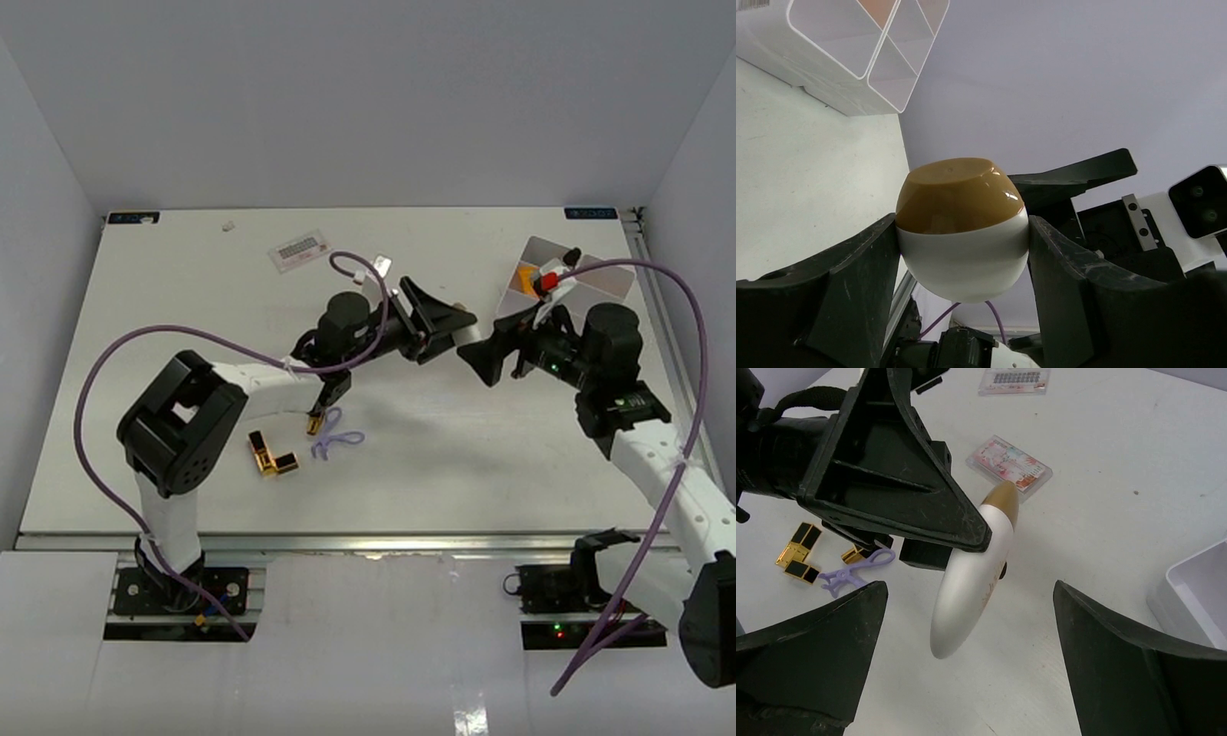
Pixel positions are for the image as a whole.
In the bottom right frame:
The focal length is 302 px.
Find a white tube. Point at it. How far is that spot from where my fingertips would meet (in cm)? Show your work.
Where the fingertips would meet: pixel (969, 589), depth ~ 14.9 cm
White tube: pixel (970, 571), depth ~ 13.8 cm
Forward = object depth - fingertip depth = 13.8 - 14.9 = -1.1 cm
Right of the fingertips ~ 0.1 cm
Down from the fingertips ~ -1.0 cm
Total distance = sqrt(forward**2 + right**2 + down**2) = sqrt((-1.1)**2 + 0.1**2 + (-1.0)**2) = 1.5 cm
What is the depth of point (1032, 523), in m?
0.392
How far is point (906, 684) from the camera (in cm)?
33.5
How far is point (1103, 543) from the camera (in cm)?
36.0
